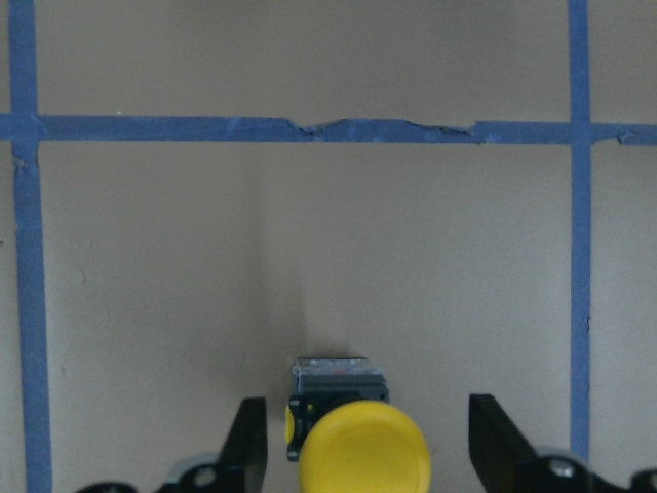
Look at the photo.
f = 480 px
Tell me the distance from the camera to the surface at <355, 258>. [centimetres] Roughly is fine. Reply in plain English. -> Approximately 21 centimeters.
Range to the surface at <497, 313>? [centimetres] Roughly is fine. Reply in plain English. -> The camera is 22 centimeters from the surface at <497, 313>.
So how far is the surface at <215, 344> from the surface at <355, 258>? [centimetres] Roughly is fine. Reply in plain English. -> Roughly 7 centimeters in a straight line.
From the camera's point of view, is the surface at <104, 21> more than 7.6 centimeters away? -> yes
